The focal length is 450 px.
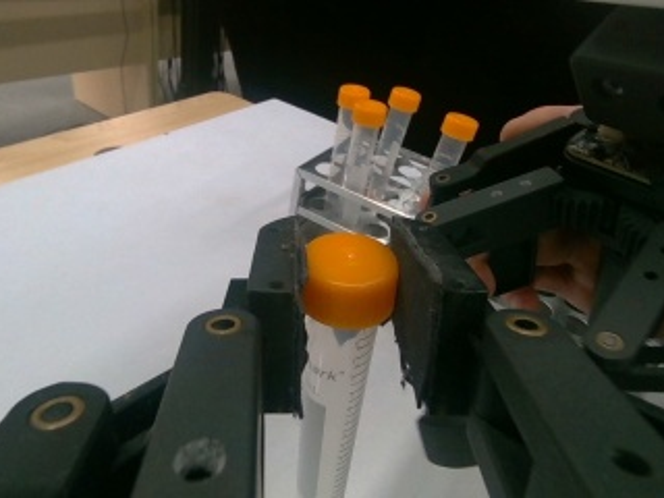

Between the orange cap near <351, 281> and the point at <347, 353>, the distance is 1.9 cm.
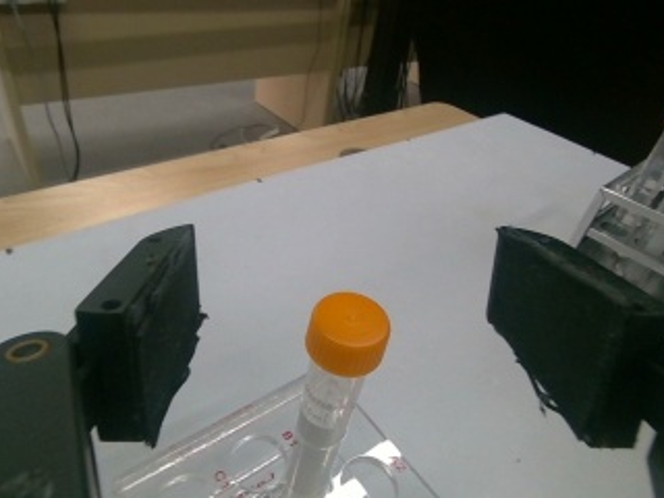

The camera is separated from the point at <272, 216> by 36.0 cm.
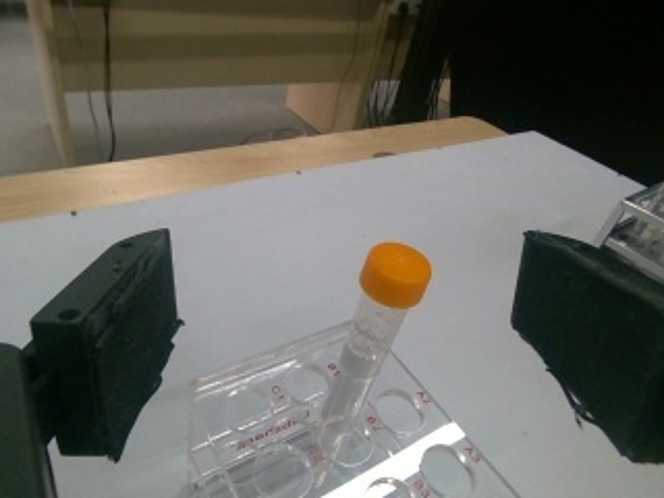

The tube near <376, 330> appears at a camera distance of 15.2 cm.
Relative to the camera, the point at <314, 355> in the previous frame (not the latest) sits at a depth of 11.7 cm.
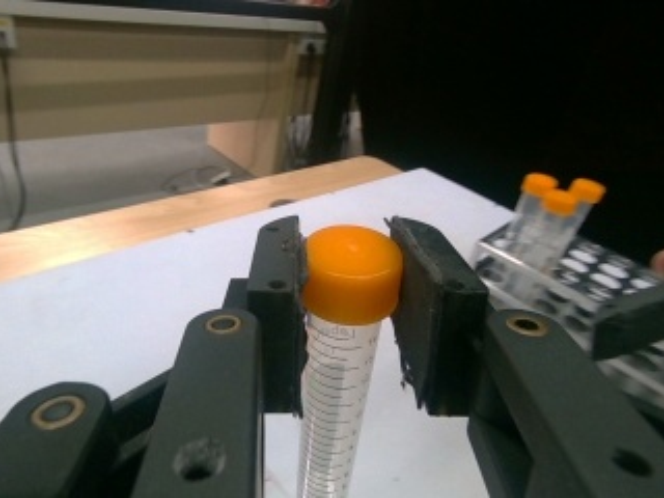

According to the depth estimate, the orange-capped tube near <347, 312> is 9.6 cm from the camera.
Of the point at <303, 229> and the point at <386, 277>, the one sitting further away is the point at <303, 229>.
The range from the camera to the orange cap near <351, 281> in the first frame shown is 8.4 cm.
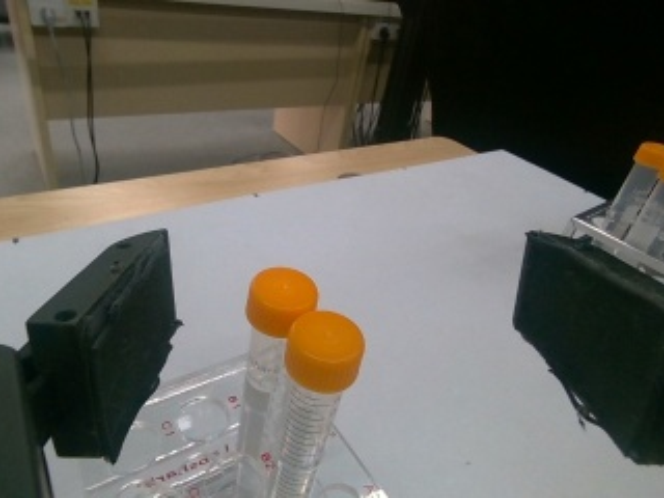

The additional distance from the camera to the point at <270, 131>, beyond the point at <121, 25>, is 114.5 cm.
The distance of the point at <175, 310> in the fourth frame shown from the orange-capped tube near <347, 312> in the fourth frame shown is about 27.2 cm.
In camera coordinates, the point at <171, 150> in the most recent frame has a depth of 202.8 cm.
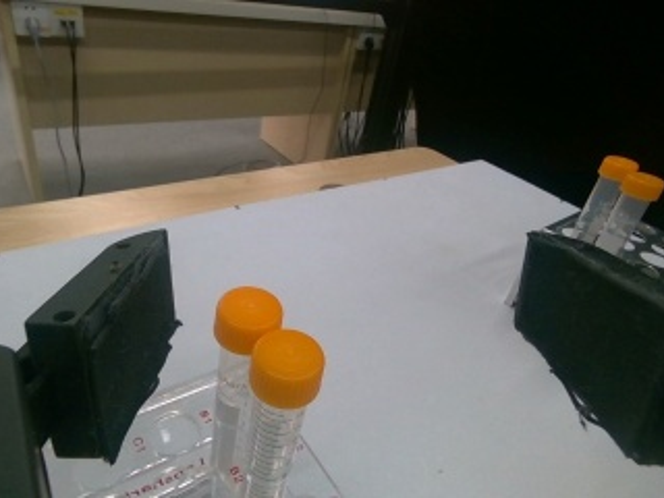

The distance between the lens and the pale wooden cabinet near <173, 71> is 144.0 cm.
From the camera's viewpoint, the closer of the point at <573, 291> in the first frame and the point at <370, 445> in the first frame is the point at <573, 291> in the first frame.
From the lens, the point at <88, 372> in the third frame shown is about 6.3 cm away.
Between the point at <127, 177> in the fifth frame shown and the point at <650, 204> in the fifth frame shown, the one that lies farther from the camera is the point at <127, 177> in the fifth frame shown.
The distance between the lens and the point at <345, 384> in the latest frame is 27.6 cm.
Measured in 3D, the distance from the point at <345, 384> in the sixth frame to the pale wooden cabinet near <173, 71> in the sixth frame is 144.2 cm.
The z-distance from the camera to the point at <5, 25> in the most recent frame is 114.1 cm.
